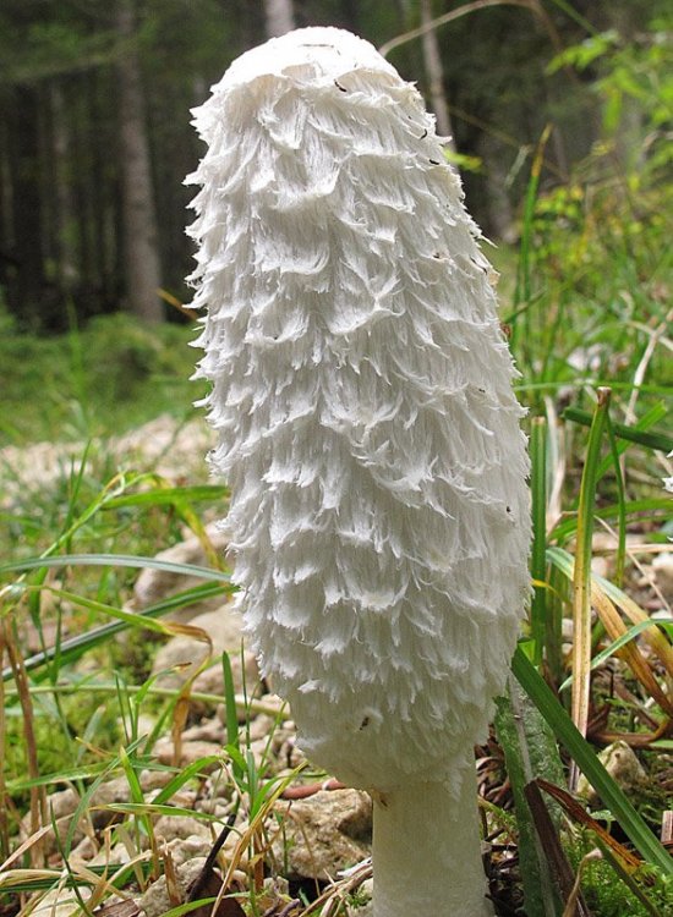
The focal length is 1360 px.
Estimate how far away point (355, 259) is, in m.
0.236
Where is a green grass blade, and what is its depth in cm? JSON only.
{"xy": [585, 569], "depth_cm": 29.0}
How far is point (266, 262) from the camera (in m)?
0.238
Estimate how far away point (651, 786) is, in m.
0.301
